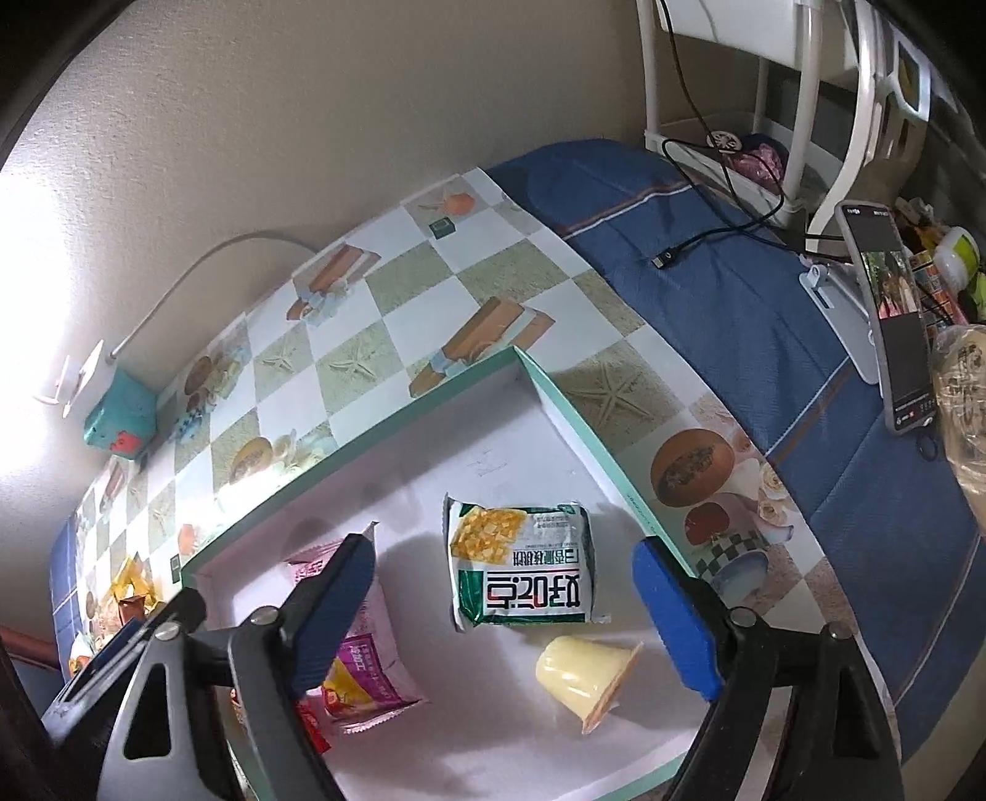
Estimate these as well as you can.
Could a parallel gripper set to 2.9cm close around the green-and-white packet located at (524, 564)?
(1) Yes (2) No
(2) No
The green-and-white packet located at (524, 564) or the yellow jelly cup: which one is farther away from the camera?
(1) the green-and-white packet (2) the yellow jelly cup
(1) the green-and-white packet
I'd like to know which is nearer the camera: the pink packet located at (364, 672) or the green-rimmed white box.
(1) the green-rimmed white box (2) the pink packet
(2) the pink packet
